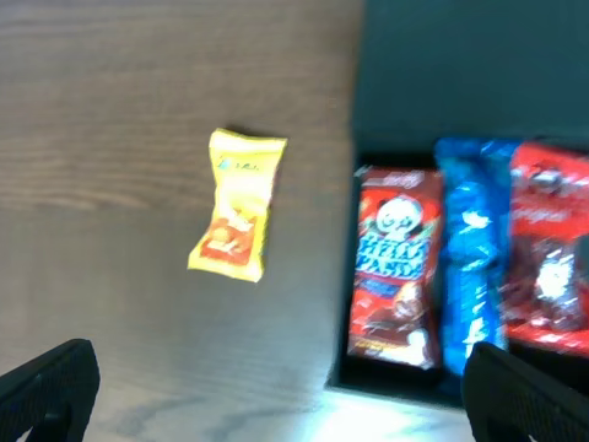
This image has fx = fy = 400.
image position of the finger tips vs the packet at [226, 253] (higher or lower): Lower
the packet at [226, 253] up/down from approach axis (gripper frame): 11 cm down
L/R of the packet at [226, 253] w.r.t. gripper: Left
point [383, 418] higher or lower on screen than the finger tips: Lower
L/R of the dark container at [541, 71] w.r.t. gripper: Right
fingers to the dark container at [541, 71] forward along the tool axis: 20 cm
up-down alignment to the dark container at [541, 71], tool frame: 5 cm up
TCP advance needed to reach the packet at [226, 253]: 23 cm
